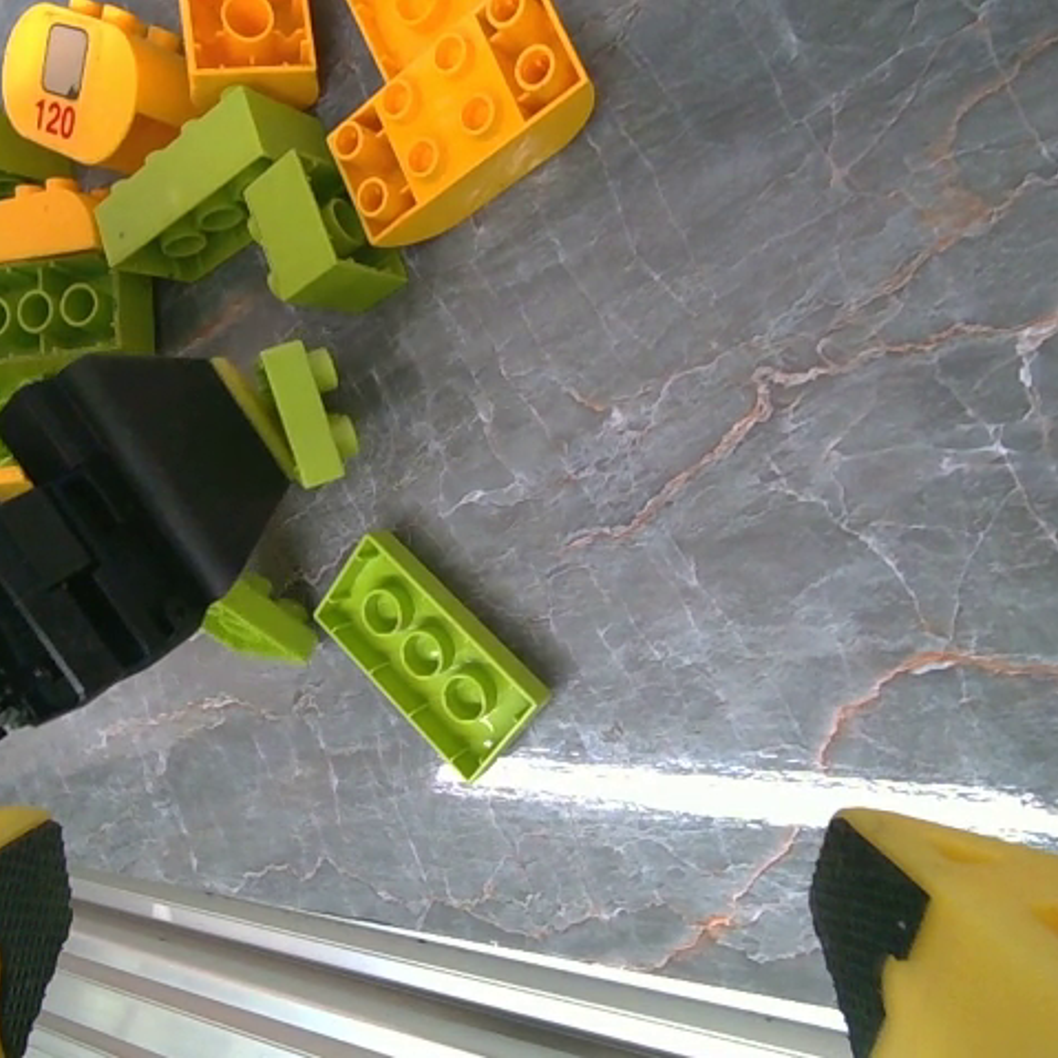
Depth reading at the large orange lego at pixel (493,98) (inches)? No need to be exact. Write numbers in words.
Eight inches.

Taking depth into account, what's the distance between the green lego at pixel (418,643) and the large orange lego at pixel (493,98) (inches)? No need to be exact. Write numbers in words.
Five inches.

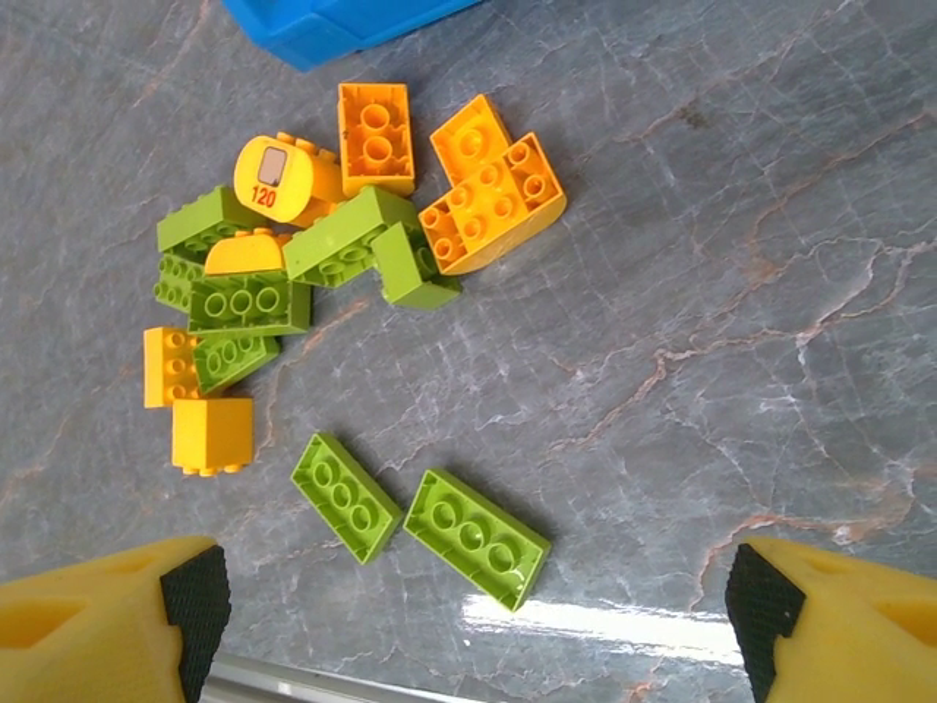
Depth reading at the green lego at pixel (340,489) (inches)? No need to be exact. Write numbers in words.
Twelve inches.

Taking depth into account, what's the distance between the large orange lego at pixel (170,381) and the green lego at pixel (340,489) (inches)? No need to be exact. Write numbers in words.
Five inches.

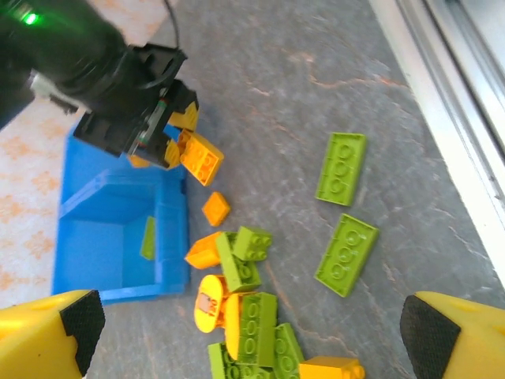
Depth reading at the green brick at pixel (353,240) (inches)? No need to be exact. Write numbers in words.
Ten inches.

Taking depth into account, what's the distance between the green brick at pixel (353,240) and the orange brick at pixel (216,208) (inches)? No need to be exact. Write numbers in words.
Seven inches.

